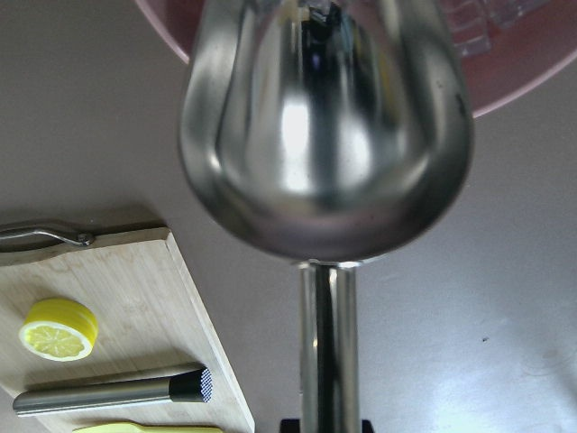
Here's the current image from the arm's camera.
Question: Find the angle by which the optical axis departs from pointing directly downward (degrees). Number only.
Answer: 38

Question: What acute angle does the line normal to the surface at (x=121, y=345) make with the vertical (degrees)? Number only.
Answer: 0

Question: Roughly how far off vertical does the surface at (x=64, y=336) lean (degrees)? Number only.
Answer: 89

